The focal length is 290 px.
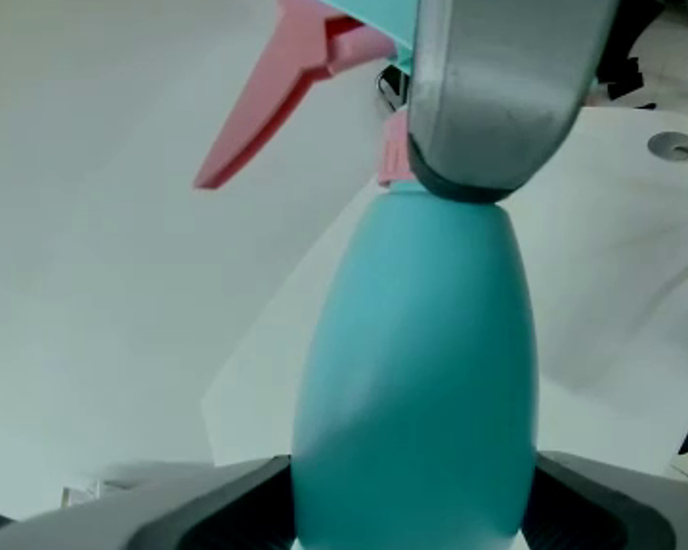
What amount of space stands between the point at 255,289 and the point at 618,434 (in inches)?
50.45

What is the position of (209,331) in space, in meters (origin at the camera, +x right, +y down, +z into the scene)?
(-0.583, 0.227, 1.213)

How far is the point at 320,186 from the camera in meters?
1.272

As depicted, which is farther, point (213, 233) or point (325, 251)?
point (213, 233)

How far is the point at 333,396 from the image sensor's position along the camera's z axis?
0.060m

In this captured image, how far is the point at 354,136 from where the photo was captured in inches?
50.14

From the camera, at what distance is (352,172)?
1.322 metres

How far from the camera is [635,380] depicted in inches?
5.26

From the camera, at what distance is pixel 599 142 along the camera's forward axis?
279mm

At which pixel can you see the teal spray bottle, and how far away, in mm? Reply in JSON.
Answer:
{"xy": [413, 390], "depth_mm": 53}

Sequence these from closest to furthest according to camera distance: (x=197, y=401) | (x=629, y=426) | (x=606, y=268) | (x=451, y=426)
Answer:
(x=451, y=426)
(x=629, y=426)
(x=606, y=268)
(x=197, y=401)

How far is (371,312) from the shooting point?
0.060 m

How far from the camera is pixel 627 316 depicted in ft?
0.532

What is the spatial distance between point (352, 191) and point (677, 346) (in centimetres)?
132.0

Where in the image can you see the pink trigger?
(270, 96)

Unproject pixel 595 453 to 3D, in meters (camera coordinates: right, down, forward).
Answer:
(0.170, 0.122, 0.126)

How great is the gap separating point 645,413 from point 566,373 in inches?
2.69

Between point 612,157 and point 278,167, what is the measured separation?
1122mm

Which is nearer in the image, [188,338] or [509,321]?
[509,321]
